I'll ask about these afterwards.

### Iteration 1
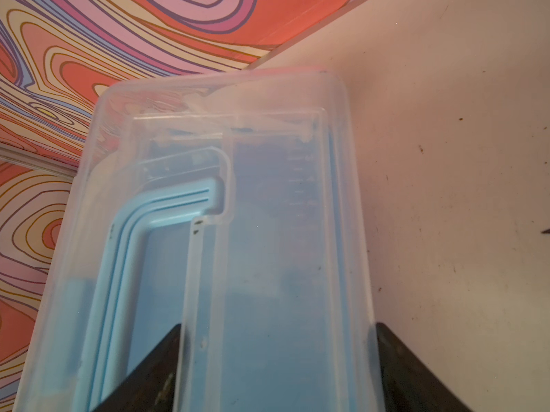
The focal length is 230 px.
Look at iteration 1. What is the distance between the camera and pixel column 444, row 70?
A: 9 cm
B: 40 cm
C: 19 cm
C
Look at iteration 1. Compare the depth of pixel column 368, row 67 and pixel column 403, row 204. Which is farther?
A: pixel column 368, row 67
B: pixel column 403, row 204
A

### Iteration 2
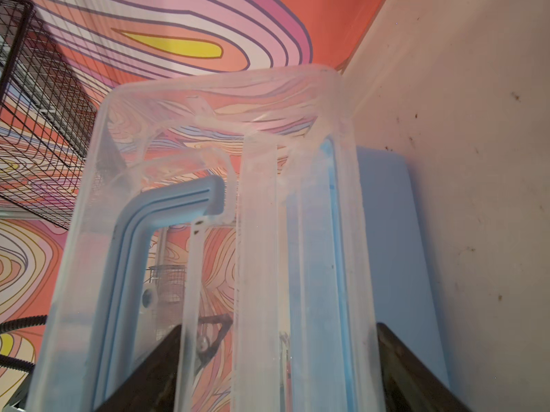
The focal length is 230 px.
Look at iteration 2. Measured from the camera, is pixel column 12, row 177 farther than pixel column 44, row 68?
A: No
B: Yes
B

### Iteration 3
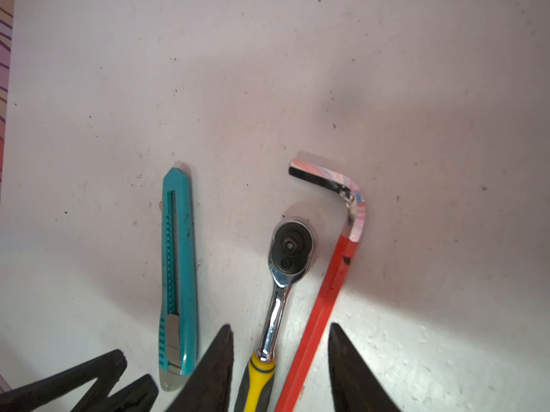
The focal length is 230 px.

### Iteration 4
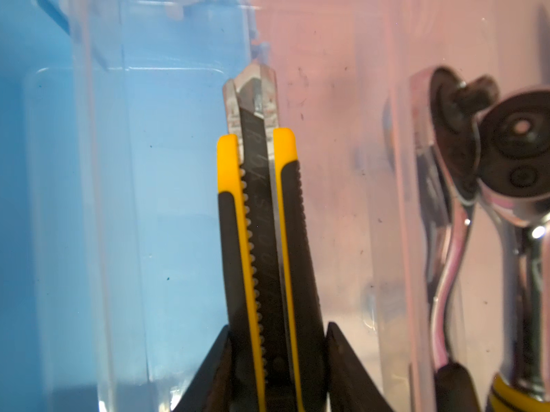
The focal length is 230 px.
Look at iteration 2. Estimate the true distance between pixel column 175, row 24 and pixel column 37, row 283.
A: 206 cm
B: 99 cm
B
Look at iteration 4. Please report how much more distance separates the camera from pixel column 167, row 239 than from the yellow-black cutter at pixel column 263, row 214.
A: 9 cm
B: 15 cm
A
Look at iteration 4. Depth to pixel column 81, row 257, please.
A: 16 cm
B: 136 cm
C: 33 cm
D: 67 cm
A
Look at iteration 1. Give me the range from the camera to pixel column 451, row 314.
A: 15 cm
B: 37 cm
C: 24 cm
A
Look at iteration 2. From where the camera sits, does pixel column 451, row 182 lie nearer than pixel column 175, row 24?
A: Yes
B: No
A
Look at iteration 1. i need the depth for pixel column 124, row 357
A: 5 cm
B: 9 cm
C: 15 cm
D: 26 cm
B
